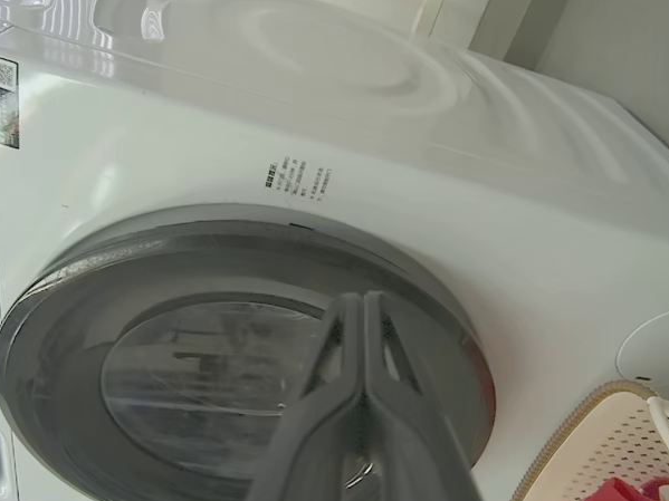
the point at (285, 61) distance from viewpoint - 496mm.
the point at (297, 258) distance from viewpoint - 411mm.
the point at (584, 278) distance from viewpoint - 470mm.
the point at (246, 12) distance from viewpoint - 572mm.
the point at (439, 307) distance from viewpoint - 430mm.
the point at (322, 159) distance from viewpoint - 413mm.
